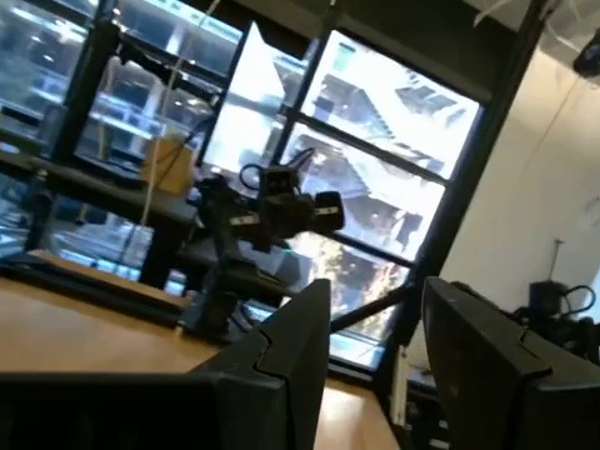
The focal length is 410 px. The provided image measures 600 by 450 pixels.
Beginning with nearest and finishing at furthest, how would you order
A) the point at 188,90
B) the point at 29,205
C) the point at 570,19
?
the point at 188,90
the point at 29,205
the point at 570,19

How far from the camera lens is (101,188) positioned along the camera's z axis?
3.437 ft

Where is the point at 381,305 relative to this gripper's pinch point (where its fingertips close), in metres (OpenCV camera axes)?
(0.142, 0.140, 0.683)

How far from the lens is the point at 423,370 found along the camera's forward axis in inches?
32.28

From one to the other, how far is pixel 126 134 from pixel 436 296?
9.901 feet

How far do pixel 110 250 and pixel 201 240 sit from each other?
73.18 inches

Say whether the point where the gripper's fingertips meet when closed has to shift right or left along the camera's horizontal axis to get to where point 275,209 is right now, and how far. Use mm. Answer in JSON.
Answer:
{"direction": "left", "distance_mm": 56}

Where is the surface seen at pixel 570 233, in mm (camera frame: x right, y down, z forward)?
(2319, 69, 3230)

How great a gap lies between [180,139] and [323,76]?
208.6 cm

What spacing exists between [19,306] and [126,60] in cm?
76.5

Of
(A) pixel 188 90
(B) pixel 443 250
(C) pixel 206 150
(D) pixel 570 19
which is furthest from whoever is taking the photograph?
(D) pixel 570 19

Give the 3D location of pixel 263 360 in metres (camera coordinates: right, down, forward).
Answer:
(-0.006, 0.021, 0.063)

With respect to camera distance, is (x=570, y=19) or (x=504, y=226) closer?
(x=570, y=19)

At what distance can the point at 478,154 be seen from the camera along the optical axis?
2.385ft

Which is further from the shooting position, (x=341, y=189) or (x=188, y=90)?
(x=341, y=189)

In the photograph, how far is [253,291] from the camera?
30.76 inches

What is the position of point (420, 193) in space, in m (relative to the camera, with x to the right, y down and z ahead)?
(0.990, -0.261, 3.234)

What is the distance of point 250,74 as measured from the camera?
1077 millimetres

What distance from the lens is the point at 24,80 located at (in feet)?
9.38

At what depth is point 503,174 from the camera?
3.16m

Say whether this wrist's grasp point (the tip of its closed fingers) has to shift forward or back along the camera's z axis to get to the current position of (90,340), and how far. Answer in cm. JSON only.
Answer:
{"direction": "forward", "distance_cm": 50.9}

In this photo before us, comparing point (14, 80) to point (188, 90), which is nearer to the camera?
point (188, 90)

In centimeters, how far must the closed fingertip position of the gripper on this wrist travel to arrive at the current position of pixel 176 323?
70.8

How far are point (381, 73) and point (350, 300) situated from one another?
1.83m

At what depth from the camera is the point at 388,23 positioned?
2.87 m

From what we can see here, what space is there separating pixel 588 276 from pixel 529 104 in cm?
159.3

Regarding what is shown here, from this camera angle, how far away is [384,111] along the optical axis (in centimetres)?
311.6
